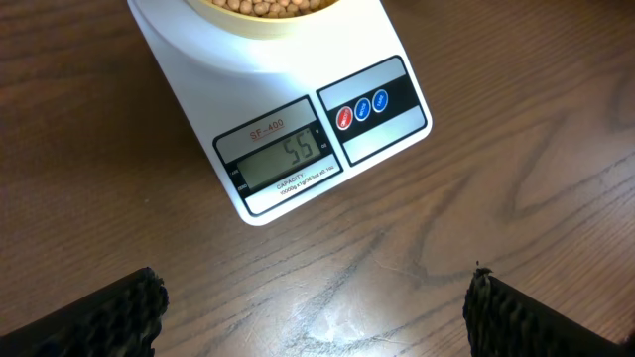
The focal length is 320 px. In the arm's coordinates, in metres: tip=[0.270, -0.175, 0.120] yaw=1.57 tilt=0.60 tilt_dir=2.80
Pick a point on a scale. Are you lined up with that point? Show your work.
Scale: pixel (303, 104)
Where the gripper would land if lowered vertically: (277, 247)
Error right in the image ≈ 0.012 m
Error up in the image ≈ 0.093 m
Image right, in the arm's axes = (cos(yaw), sin(yaw)) = (cos(1.57), sin(1.57)) = (0.001, 1.000)
Image up, in the arm's axes = (-sin(yaw), cos(yaw)) = (-1.000, 0.001)
Move = error right · image right + error up · image up = 0.012 · (0.001, 1.000) + 0.093 · (-1.000, 0.001) = (-0.093, 0.012) m
Target = tip + move = (0.270, -0.175) + (-0.093, 0.012) = (0.177, -0.163) m
Distance to move = √((-0.093)² + 0.012²) = 0.094 m
Lined up (within 0.02 m)? 0.094 ≥ 0.02, so no
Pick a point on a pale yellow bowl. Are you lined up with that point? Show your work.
Pale yellow bowl: pixel (250, 26)
Where the gripper would land if lowered vertically: (277, 247)
Error right in the image ≈ -0.022 m
Error up in the image ≈ 0.112 m
Image right, in the arm's axes = (cos(yaw), sin(yaw)) = (cos(1.57), sin(1.57)) = (0.001, 1.000)
Image up, in the arm's axes = (-sin(yaw), cos(yaw)) = (-1.000, 0.001)
Move = error right · image right + error up · image up = -0.022 · (0.001, 1.000) + 0.112 · (-1.000, 0.001) = (-0.112, -0.022) m
Target = tip + move = (0.270, -0.175) + (-0.112, -0.022) = (0.158, -0.197) m
Distance to move = √((-0.112)² + (-0.022)²) = 0.114 m
Lined up (within 0.02 m)? 0.114 ≥ 0.02, so no
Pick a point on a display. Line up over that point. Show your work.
Display: pixel (279, 159)
Where the gripper would land if lowered vertically: (277, 247)
Error right in the image ≈ -0.002 m
Error up in the image ≈ 0.057 m
Image right, in the arm's axes = (cos(yaw), sin(yaw)) = (cos(1.57), sin(1.57)) = (0.001, 1.000)
Image up, in the arm's axes = (-sin(yaw), cos(yaw)) = (-1.000, 0.001)
Move = error right · image right + error up · image up = -0.002 · (0.001, 1.000) + 0.057 · (-1.000, 0.001) = (-0.057, -0.002) m
Target = tip + move = (0.270, -0.175) + (-0.057, -0.002) = (0.213, -0.177) m
Distance to move = √((-0.057)² + (-0.002)²) = 0.057 m
Lined up already (within 0.02 m)? 0.057 ≥ 0.02, so no
